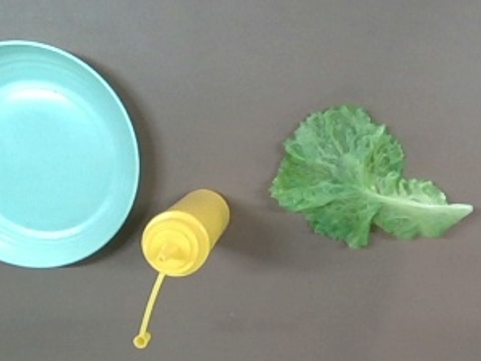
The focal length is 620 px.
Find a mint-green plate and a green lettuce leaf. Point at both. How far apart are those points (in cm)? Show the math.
Mint-green plate: pixel (24, 135), depth ≈ 55.9 cm
Green lettuce leaf: pixel (339, 178), depth ≈ 54.9 cm
Offset in the image plane ≈ 28.7 cm
Depth offset = 55.9 − 54.9 = 1.0 cm
Distance = √(offset in the image plane² + depth offset²) = √(28.7² + 1.0²) = 28.7 cm
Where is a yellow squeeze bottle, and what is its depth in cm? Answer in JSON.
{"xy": [181, 235], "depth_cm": 42.8}
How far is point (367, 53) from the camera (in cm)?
54.3
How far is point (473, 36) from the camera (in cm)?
53.8
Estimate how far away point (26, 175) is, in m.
0.57
